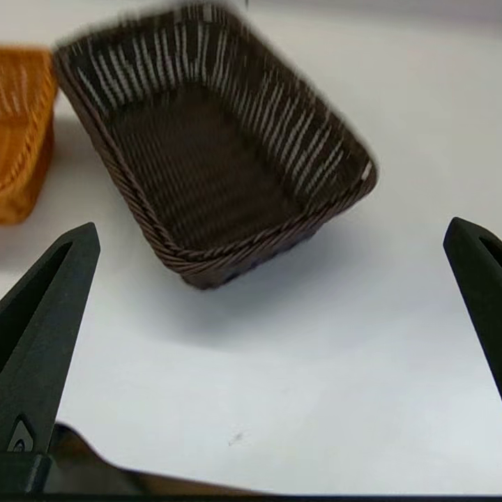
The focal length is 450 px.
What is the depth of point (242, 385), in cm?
44.7
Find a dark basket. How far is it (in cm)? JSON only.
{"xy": [239, 164], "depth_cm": 55.7}
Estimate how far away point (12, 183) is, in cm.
45.9
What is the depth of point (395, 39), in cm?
67.5
